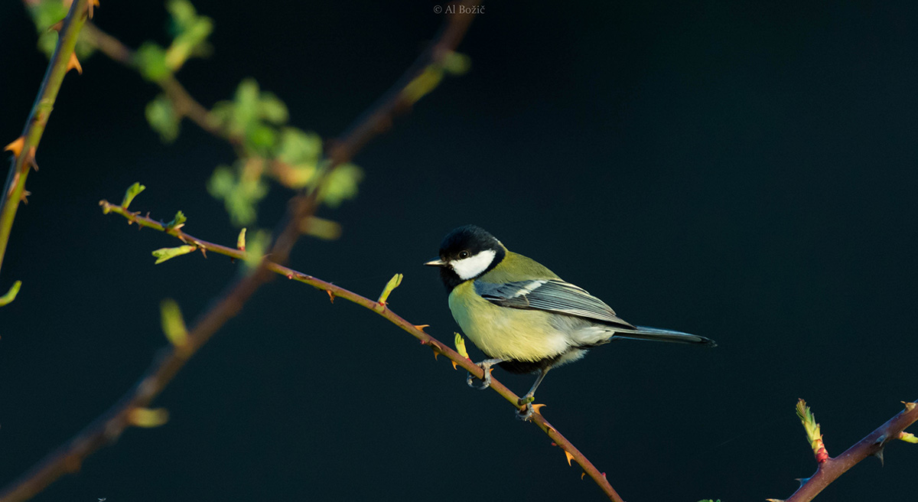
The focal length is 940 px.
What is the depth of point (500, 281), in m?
0.43
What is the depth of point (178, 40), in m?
0.20
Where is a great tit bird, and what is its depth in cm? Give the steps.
Pixel: (526, 310)
Edge pixels: (424, 263), (713, 346)
Apparent size = √((713 - 424)² + (346 - 263)²) = 301 px
Real size ≈ 13.4 cm
Distance from the camera = focal length · real size / apparent size = 940 · 13.4 / 301 = 41.8 cm
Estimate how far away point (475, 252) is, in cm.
43.6
